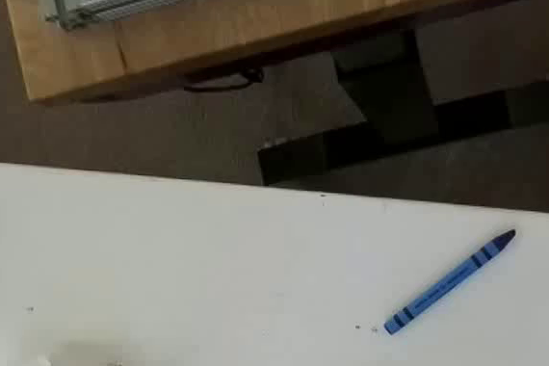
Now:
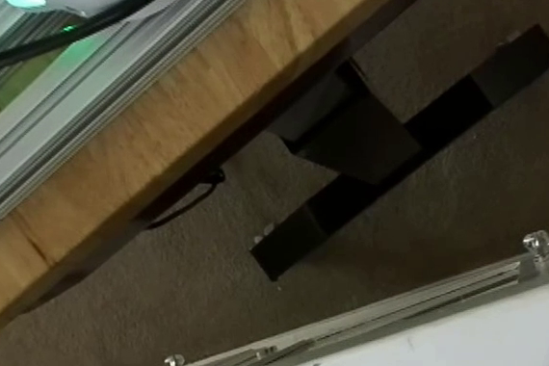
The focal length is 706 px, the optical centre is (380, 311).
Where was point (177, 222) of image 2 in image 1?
[205, 100]
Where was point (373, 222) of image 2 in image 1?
[371, 176]
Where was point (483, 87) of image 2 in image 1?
[509, 105]
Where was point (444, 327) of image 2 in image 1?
[407, 205]
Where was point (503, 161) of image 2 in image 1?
[498, 175]
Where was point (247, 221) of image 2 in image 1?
[264, 125]
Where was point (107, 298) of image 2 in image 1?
[114, 136]
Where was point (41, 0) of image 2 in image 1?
out of view
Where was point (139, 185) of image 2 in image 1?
[223, 45]
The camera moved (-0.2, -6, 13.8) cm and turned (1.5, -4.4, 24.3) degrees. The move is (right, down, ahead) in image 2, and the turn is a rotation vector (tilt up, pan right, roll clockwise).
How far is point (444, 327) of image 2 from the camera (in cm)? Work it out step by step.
Same point in image 1: (407, 205)
Lens distortion: small
Corrected for the turn = (407, 205) rotated by (-1.5, 4.4, -24.3) degrees = (417, 210)
Parallax in y = 210 − 327 = -117 px
Pixels from centre = 210 − 311 = -101 px
Depth = (focal length × move down − pixels from centre × move ahead) / parallax = (706 × (-6) − (-101) × 13.8) / (-117) = (-4236 − (-1393.8)) / (-117) = -2842.2 / (-117) = 24.3 cm
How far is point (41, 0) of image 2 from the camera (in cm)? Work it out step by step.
Same point in image 1: out of view, so can't triangulate
Estimated depth ≈ 43.0 cm
